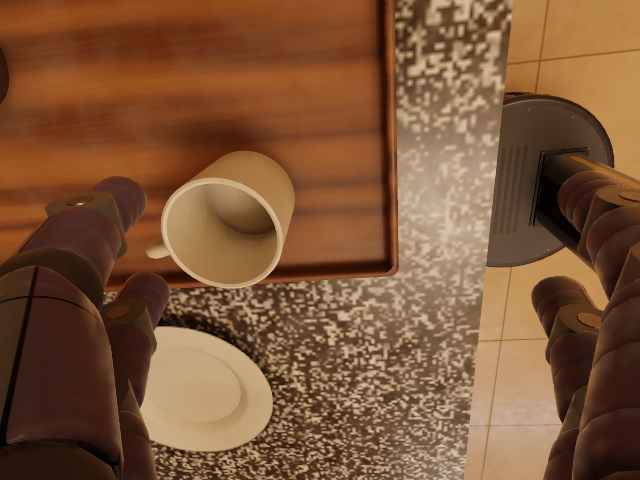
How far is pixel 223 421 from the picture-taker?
0.50m

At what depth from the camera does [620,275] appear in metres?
0.08

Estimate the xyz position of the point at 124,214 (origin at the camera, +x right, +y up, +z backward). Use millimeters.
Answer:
(-68, 9, -130)

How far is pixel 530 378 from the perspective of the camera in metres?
1.93

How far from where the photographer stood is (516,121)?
1.13 meters

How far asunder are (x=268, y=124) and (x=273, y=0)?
0.300 ft

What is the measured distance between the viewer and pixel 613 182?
12.1cm

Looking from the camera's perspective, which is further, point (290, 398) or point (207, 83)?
point (290, 398)

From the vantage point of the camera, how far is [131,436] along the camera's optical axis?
0.10 m

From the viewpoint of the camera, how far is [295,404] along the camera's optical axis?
49.1 cm

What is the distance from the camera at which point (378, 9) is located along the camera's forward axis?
0.919 ft

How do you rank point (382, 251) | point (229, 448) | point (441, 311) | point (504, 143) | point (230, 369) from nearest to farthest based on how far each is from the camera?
1. point (382, 251)
2. point (441, 311)
3. point (230, 369)
4. point (229, 448)
5. point (504, 143)

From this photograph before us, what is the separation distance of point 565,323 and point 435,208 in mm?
240

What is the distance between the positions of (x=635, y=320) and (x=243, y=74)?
309 mm

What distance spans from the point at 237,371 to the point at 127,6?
1.240 feet

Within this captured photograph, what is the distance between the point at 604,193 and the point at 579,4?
152.3 cm

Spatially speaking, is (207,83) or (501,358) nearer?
(207,83)

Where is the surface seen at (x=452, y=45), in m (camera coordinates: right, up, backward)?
(0.105, 0.153, -0.296)

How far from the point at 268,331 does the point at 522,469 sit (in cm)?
256.6

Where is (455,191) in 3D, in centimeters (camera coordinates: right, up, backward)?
(12.6, 4.5, -34.9)

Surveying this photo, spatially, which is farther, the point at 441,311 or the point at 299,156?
the point at 441,311

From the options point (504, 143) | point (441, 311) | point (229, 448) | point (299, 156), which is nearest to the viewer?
point (299, 156)

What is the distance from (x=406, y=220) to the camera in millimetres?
365
